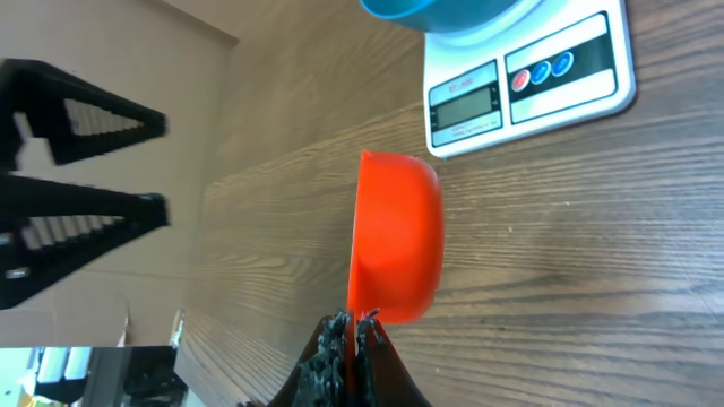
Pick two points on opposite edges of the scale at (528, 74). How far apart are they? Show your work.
True size ≈ 15.4 cm
Edges: (424, 94), (629, 39)
Size in the image = √((629 − 424)² + (94 − 39)²) = 212 px
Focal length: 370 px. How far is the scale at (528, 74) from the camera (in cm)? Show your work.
Depth = focal length × true size / size in the image = 370 × 15.4 / 212 = 26.9 cm
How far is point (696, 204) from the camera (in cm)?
19.3
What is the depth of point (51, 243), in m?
0.172
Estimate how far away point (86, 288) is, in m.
0.746
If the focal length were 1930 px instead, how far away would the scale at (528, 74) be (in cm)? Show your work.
Depth = focal length × true size / size in the image = 1930 × 15.4 / 212 = 140.2 cm
